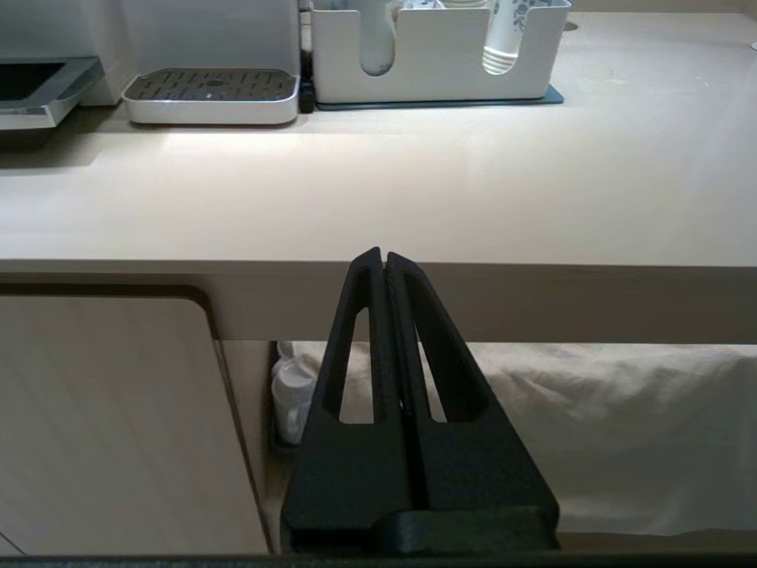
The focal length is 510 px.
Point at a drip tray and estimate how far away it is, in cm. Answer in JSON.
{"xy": [172, 95], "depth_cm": 55.0}
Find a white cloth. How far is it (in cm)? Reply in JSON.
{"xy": [639, 416], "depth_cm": 70.4}
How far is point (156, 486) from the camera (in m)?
0.656
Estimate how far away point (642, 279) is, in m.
0.399
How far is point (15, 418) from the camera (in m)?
0.550
